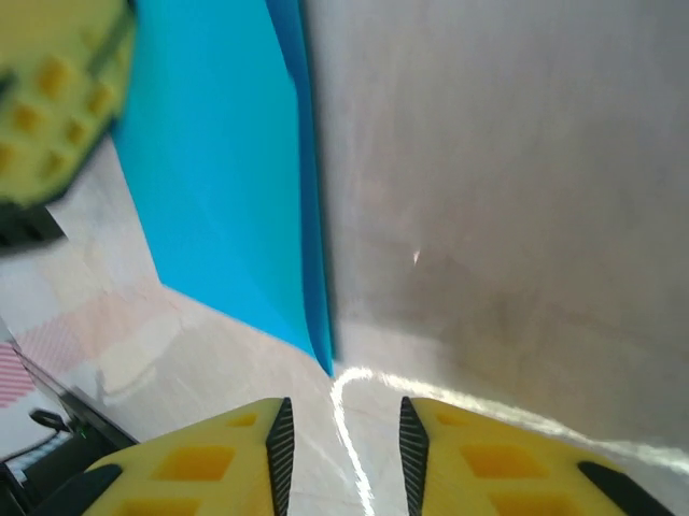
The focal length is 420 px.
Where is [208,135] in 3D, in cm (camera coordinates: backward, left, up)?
(-11.4, 3.5, 3.3)

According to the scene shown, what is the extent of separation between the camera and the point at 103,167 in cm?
16.2

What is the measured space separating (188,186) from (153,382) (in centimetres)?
16.1

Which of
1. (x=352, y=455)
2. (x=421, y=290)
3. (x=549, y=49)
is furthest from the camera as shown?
(x=352, y=455)

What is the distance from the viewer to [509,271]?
0.077m

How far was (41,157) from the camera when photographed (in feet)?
0.369

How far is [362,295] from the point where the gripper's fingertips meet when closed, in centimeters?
2.9

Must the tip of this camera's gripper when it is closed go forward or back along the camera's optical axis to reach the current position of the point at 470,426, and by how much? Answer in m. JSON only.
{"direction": "back", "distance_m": 0.019}

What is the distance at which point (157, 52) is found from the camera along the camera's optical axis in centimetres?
11.2

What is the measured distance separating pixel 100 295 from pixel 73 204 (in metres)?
0.058

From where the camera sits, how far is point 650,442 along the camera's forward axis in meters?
0.074

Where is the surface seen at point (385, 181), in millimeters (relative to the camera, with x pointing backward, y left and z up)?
(-85, -9, 16)

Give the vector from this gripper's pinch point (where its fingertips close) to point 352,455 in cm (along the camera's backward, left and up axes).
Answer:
(-4.7, -0.3, -3.0)

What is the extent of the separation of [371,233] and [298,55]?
1.54 inches

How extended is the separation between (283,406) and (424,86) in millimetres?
67

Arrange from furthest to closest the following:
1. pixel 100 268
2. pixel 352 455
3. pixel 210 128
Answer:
pixel 100 268 > pixel 352 455 > pixel 210 128

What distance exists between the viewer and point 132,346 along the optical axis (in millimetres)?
239

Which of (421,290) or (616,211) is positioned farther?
(421,290)

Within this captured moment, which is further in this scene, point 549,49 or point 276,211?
point 276,211

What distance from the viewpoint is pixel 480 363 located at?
9.0 cm

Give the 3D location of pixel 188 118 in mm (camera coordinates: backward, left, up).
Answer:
(-116, 41, 39)

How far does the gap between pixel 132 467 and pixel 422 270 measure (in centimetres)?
6.2

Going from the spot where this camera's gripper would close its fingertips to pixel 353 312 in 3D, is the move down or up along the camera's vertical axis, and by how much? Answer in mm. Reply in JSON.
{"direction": "up", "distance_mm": 22}

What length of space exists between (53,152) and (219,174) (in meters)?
0.046

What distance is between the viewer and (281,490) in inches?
3.42

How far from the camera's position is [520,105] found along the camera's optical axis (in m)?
0.064
